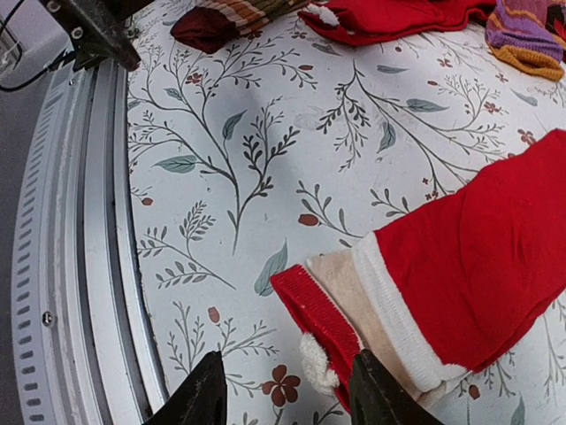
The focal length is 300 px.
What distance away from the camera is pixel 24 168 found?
0.733 ft

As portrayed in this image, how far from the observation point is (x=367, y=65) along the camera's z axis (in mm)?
215

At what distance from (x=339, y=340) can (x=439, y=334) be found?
0.148 ft

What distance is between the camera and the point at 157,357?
0.136 meters

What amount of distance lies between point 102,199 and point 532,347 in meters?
0.283

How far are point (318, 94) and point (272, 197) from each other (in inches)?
3.48

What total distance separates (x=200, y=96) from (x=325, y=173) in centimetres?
12.3

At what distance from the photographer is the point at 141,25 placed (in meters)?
0.324

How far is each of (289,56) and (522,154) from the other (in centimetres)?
19.5

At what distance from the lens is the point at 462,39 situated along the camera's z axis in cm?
22.4

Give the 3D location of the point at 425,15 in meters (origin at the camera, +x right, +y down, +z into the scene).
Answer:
(0.133, -0.183, 0.221)

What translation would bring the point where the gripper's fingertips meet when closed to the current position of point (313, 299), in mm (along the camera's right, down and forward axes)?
(11, -14, 31)

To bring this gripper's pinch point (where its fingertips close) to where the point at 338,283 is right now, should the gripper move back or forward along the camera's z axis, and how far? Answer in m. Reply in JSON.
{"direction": "forward", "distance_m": 0.042}

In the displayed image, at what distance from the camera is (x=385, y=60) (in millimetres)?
215

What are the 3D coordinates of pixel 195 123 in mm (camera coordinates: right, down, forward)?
(-65, -64, 208)

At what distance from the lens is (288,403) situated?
0.120m

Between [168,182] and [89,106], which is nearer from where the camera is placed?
[168,182]

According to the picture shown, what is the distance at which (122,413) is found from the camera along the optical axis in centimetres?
12.2

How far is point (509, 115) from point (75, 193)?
338 mm

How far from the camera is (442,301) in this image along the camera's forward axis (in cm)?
11.9

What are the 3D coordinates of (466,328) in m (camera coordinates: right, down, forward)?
(0.080, 0.052, 0.110)

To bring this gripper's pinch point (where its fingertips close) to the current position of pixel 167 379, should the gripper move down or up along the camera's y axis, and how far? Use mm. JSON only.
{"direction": "down", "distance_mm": 34}

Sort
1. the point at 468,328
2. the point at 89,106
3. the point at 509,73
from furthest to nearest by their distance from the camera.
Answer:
1. the point at 89,106
2. the point at 509,73
3. the point at 468,328

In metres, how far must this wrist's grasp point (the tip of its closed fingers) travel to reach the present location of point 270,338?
0.044

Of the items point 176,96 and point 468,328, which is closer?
point 468,328

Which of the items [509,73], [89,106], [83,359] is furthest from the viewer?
[89,106]
